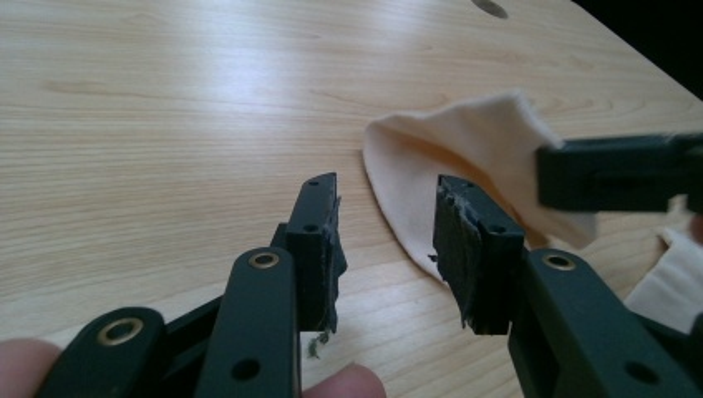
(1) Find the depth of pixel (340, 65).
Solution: 8.9 in
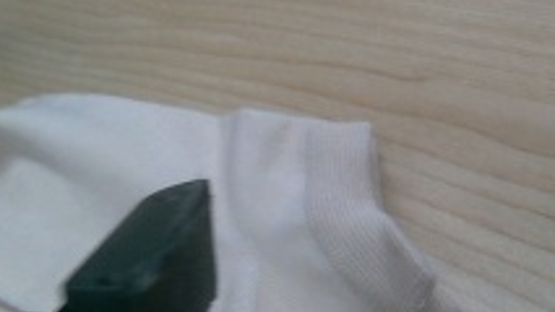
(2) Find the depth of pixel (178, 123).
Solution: 7.5 in
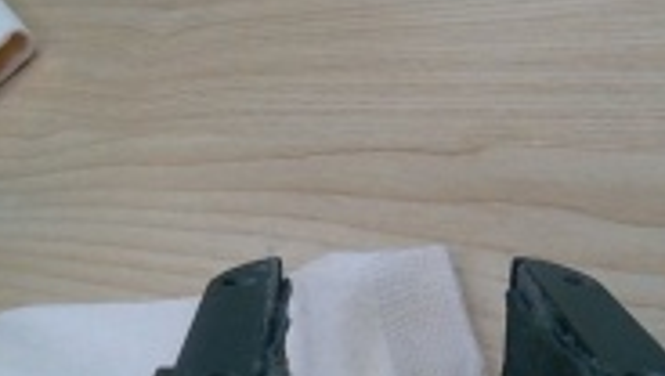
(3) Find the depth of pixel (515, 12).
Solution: 8.6 in
